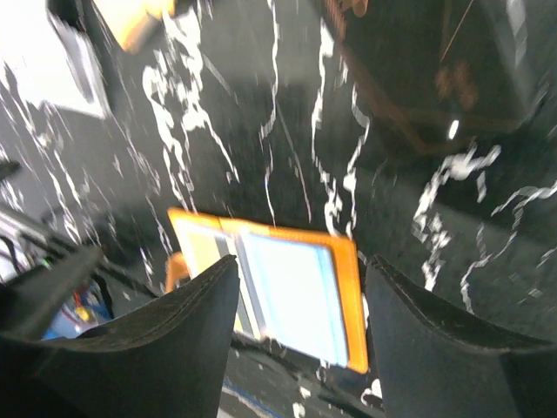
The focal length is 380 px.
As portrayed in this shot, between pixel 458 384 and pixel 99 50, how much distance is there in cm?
29.5

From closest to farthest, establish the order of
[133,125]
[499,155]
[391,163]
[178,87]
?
[499,155]
[391,163]
[178,87]
[133,125]

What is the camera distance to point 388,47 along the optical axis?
138 mm

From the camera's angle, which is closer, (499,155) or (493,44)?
(493,44)

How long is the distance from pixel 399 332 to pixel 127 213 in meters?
0.308

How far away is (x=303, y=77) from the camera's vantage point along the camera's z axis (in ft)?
0.608

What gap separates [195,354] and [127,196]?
10.77 inches

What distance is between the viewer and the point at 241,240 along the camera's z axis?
0.259m

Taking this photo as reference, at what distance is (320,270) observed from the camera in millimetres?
227

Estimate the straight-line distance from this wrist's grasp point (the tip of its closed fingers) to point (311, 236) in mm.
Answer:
77

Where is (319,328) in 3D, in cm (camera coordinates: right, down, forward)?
(2.8, 8.0, 25.1)

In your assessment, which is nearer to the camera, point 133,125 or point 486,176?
point 486,176

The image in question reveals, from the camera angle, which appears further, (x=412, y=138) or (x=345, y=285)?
(x=345, y=285)

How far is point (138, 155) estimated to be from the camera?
30.0 cm

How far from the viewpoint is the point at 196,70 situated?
22.5 cm

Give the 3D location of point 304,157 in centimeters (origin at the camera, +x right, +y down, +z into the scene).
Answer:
(1.4, -2.8, 20.7)

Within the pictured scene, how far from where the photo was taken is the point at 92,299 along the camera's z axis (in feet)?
1.647

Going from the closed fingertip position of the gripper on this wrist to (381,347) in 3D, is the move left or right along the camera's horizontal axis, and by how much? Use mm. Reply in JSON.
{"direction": "right", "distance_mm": 24}

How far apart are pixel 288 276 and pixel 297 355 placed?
0.090 meters

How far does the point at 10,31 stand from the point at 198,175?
17.4cm

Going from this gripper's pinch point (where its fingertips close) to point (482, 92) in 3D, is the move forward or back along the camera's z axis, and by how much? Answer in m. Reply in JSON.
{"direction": "back", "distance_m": 0.022}

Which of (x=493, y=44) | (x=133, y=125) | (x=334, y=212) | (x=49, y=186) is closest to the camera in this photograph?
(x=493, y=44)

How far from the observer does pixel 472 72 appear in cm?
12.6

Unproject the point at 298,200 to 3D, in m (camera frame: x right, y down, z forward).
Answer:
(0.012, -0.005, 0.224)

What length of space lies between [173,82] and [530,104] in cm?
19.5

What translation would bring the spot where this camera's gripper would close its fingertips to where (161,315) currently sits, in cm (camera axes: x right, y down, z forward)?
(-3.5, 0.3, -6.2)

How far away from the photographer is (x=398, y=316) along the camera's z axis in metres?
0.095
